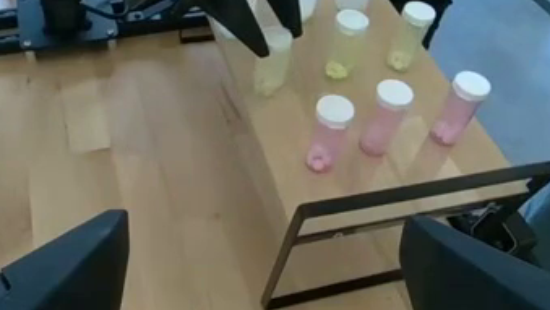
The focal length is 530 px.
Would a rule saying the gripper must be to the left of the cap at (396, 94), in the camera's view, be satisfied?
yes
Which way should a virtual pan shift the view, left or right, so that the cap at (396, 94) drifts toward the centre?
right
